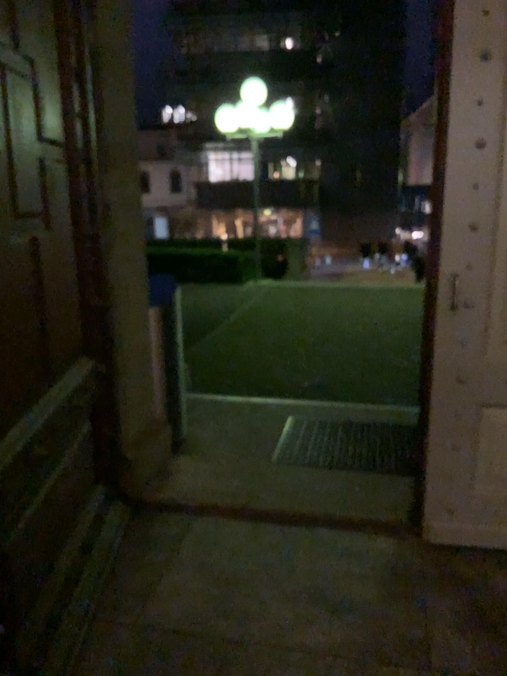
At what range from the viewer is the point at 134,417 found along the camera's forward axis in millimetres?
2941

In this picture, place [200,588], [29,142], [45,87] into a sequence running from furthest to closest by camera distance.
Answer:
1. [200,588]
2. [45,87]
3. [29,142]

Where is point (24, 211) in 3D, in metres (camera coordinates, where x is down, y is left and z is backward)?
(-0.35, 0.67, -1.68)

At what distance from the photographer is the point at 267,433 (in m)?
3.73

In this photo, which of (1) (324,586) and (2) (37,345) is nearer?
(2) (37,345)

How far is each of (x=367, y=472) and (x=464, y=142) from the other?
5.82 feet

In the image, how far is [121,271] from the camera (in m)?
2.72

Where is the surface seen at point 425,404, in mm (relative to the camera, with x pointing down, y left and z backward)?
(315, -741, -2459)

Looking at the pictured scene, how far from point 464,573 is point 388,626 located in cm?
47

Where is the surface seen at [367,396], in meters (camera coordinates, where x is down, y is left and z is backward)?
(0.49, -0.86, -4.28)

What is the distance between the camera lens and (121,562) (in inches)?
95.7

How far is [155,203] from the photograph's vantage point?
3057 millimetres

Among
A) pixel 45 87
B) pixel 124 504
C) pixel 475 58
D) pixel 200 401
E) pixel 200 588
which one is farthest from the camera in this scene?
pixel 200 401

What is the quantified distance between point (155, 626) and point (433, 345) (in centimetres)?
153

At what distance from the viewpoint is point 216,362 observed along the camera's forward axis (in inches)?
192

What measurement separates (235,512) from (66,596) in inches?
38.6

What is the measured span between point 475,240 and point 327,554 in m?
1.43

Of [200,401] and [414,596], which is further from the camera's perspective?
[200,401]

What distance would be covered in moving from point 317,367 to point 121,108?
2.59 meters

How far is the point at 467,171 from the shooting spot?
2.18 metres

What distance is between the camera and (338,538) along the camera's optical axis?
8.42ft

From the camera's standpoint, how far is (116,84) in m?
2.57

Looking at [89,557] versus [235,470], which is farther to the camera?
[235,470]
